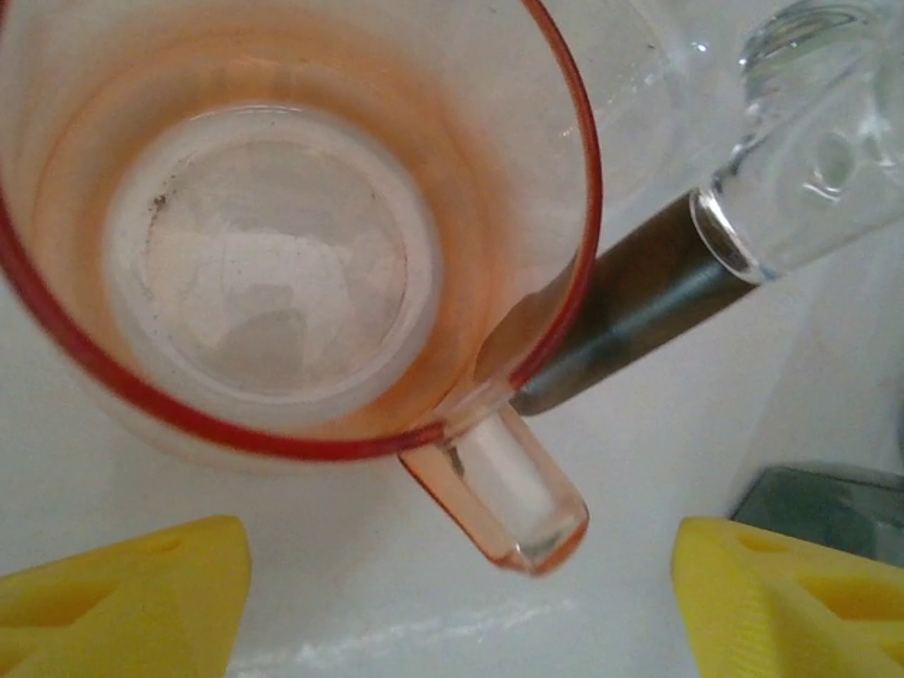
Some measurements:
Must the jaws be moved left so they line up with the orange-tinted cup located at (269, 212)? Return JSON. Answer: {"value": true}
how far ahead along the gripper direction is the orange-tinted cup located at (269, 212)
(in meters) Return JSON. Answer: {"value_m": 0.08}
